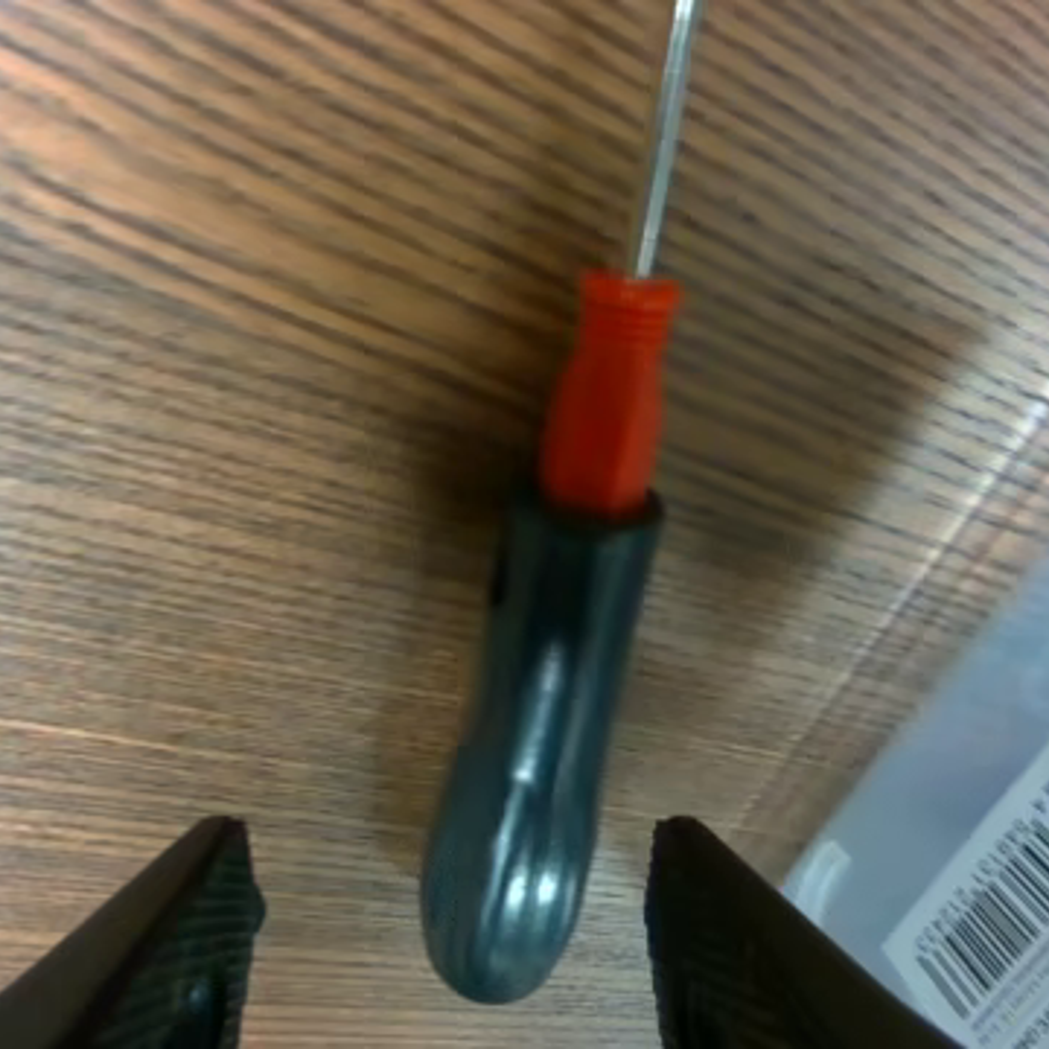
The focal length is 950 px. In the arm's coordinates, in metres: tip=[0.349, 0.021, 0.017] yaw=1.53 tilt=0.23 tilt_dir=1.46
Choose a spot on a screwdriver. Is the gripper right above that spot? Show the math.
Screwdriver: at (520, 805)
Going straight down, the gripper lands at: (398, 679)
Error right in the picture ≈ 0.011 m
Error up in the picture ≈ -0.009 m
Picture right, in the arm's axes = (cos(yaw), sin(yaw)) = (cos(1.53), sin(1.53)) = (0.041, 0.999)
Picture up, in the arm's axes = (-sin(yaw), cos(yaw)) = (-0.999, 0.041)
Move = error right × picture right + error up × picture up = 0.011 × (0.041, 0.999) + (-0.009) × (-0.999, 0.041) = (0.009, 0.011) m
New position = tip + move = (0.349, 0.021) + (0.009, 0.011) = (0.358, 0.032) m
Length of the move = √(0.009² + 0.011²) = 0.014 m
Lined up (within 0.02 m)? 0.014 < 0.02, so yes
